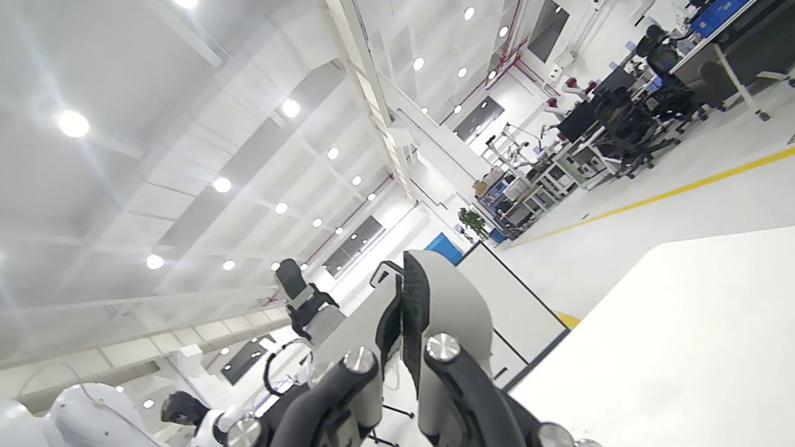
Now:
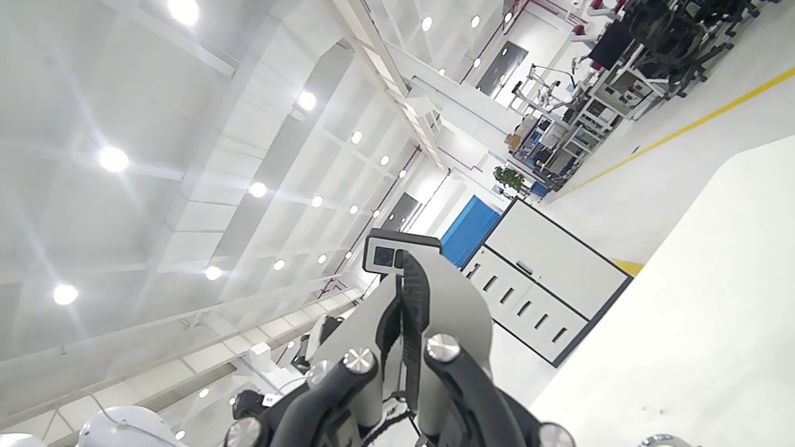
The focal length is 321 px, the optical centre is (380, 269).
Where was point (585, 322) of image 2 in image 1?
[525, 364]
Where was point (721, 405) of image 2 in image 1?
[629, 427]
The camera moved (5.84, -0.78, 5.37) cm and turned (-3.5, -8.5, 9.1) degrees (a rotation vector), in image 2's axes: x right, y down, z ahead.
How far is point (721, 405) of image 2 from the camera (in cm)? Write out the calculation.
In image 1: (629, 427)
Lens distortion: too large to triangulate
Depth ≈ 23.3 cm
